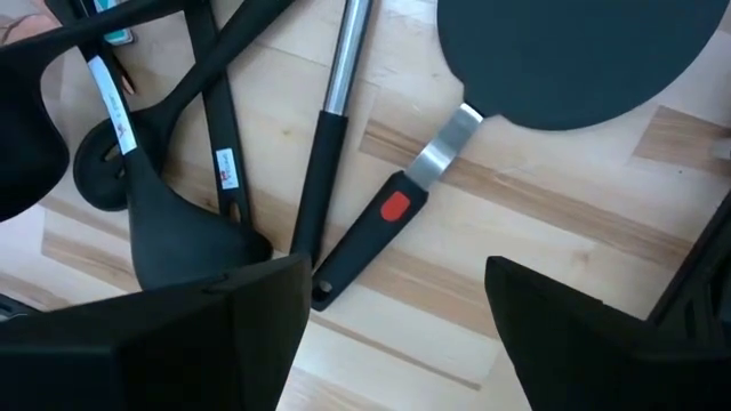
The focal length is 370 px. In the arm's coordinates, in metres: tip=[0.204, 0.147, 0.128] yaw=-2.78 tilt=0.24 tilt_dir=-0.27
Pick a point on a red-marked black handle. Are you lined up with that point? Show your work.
Red-marked black handle: at (400, 200)
Going straight down, the gripper lands at: (423, 195)
Error right in the picture ≈ -0.014 m
Error up in the picture ≈ -0.003 m
Picture right, in the arm's axes = (cos(yaw), sin(yaw)) = (cos(-2.78), sin(-2.78)) = (-0.935, -0.354)
Picture up, in the arm's axes = (-sin(yaw), cos(yaw)) = (0.354, -0.935)
Move = error right · picture right + error up · picture up = -0.014 · (-0.935, -0.354) + (-0.003) · (0.354, -0.935) = (0.012, 0.008) m
Goal = tip + move = (0.204, 0.147) + (0.012, 0.008) = (0.216, 0.155) m
Length of the move = √(0.012² + 0.008²) = 0.014 m
Lined up (within 0.02 m)? 0.014 < 0.02, so yes
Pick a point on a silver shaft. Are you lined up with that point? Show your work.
Silver shaft: at (446, 146)
Going straight down, the gripper lands at: (423, 195)
Error right in the picture ≈ 0.012 m
Error up in the picture ≈ 0.029 m
Picture right, in the arm's axes = (cos(yaw), sin(yaw)) = (cos(-2.78), sin(-2.78)) = (-0.935, -0.354)
Picture up, in the arm's axes = (-sin(yaw), cos(yaw)) = (0.354, -0.935)
Move = error right · picture right + error up · picture up = 0.012 · (-0.935, -0.354) + 0.029 · (0.354, -0.935) = (-0.001, -0.031) m
Goal = tip + move = (0.204, 0.147) + (-0.001, -0.031) = (0.203, 0.116) m
Length of the move = √((-0.001)² + (-0.031)²) = 0.031 m
Lined up (within 0.02 m)? 0.031 ≥ 0.02, so no
